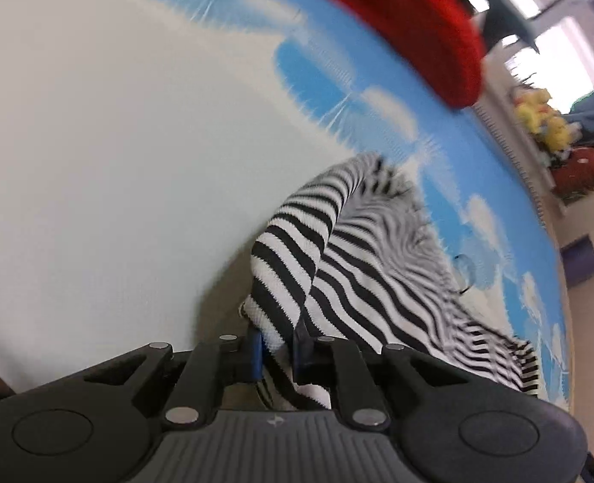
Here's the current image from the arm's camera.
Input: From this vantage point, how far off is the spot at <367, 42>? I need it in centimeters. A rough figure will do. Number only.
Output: 64
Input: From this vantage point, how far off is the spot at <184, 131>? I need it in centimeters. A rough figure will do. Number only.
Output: 26
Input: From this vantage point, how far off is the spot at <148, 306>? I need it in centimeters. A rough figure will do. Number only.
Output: 19
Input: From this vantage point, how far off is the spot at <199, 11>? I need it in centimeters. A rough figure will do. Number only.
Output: 34
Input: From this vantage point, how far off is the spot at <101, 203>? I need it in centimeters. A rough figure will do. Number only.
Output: 19
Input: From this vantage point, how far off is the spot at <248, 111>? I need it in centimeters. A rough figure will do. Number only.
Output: 31
